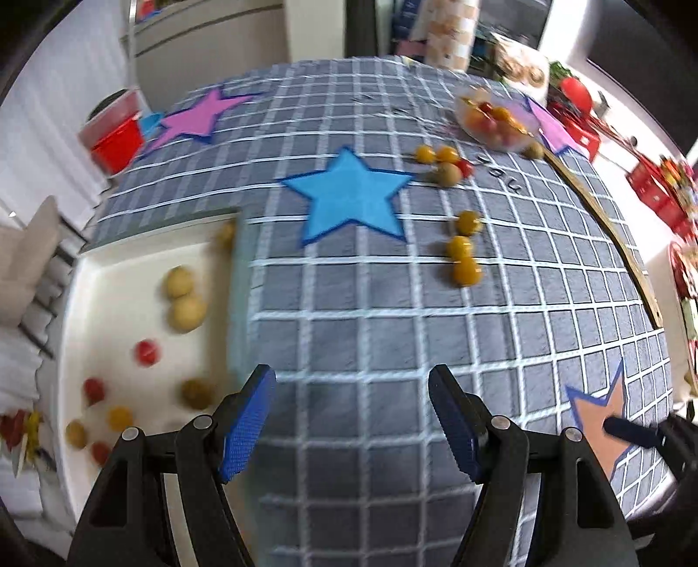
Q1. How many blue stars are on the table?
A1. There is one blue star on the table.

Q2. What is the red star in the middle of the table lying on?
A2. The star there is blue, on a grey checked tablecloth.

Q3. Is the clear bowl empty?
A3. No, the clear bowl has small round fruit-like items in it.

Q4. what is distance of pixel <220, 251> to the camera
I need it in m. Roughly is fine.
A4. 0.20 m

